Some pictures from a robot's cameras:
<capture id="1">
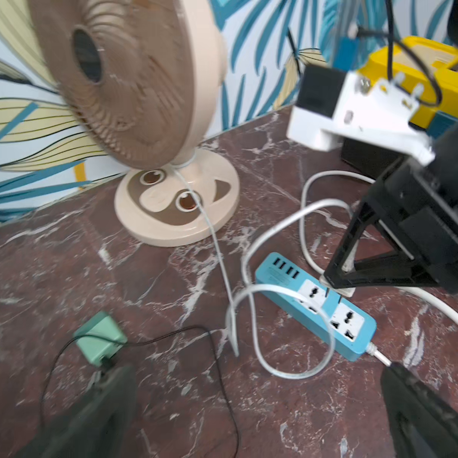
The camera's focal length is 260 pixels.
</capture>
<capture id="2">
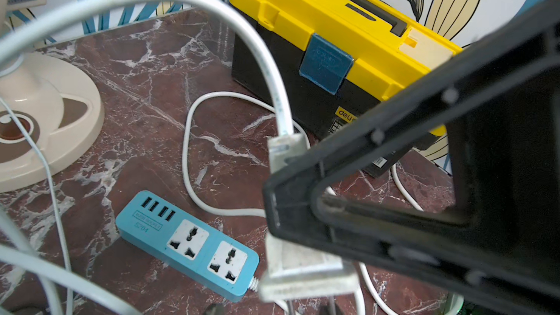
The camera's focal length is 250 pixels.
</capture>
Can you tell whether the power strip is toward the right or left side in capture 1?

right

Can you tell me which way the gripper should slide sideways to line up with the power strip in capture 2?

left

